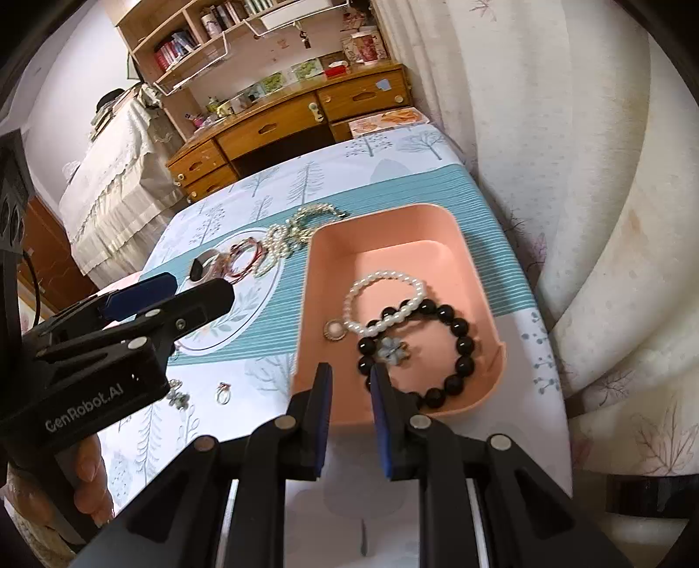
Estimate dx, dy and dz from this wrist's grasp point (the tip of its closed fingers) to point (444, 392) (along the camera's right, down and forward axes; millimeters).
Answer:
(61, 24, 34)

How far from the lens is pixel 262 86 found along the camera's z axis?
1100 millimetres

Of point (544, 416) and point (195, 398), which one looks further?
point (195, 398)

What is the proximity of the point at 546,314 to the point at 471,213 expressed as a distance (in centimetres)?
14.9

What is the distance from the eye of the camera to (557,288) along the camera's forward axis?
22.1 centimetres

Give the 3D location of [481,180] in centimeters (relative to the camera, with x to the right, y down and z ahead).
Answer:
(22.6, -20.9, 39.0)

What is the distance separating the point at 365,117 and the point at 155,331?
1052 millimetres

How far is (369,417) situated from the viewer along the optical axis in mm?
177

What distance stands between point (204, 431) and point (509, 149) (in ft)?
1.658

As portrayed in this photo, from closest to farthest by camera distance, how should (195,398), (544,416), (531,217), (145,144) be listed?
(544,416) < (195,398) < (531,217) < (145,144)

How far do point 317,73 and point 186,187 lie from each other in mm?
929

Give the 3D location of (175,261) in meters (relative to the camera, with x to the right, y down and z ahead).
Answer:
(-0.329, -0.074, 0.422)

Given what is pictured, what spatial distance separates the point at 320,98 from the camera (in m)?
0.800

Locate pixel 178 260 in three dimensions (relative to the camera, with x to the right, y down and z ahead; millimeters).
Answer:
(-318, -76, 418)

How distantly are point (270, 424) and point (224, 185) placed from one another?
1343mm

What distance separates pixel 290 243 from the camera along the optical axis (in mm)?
321

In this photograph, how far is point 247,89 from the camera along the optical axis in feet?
3.604

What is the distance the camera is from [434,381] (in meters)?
0.176

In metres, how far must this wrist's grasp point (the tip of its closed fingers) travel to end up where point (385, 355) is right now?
0.066

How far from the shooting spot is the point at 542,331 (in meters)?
0.168

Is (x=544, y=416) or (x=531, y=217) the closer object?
(x=544, y=416)

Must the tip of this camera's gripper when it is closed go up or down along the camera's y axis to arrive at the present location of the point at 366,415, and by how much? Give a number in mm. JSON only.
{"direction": "down", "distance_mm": 45}

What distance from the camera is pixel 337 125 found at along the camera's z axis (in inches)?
35.35

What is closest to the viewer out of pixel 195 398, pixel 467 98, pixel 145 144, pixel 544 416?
pixel 544 416

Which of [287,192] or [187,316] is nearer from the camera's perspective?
[187,316]

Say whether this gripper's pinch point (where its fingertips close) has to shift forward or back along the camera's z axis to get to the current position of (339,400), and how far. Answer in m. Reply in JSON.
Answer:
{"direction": "forward", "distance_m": 0.061}

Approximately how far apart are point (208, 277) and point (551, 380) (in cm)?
38.3
